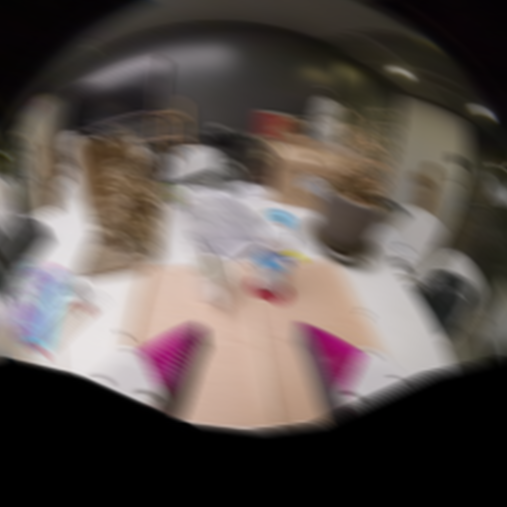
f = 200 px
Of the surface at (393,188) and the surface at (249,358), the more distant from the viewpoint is the surface at (393,188).
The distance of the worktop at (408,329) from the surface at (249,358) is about 45.2 centimeters.
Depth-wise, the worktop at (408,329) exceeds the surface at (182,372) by 30.8 centimeters.
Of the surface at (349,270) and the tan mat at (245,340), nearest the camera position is the tan mat at (245,340).
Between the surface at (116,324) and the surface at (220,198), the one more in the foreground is the surface at (116,324).
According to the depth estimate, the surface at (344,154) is 52.7 centimeters from the camera.
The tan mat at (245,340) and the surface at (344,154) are 59.9 centimeters apart.
